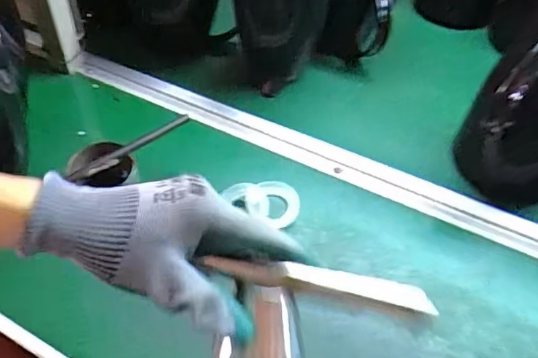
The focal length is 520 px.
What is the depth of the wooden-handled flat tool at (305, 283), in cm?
32.7
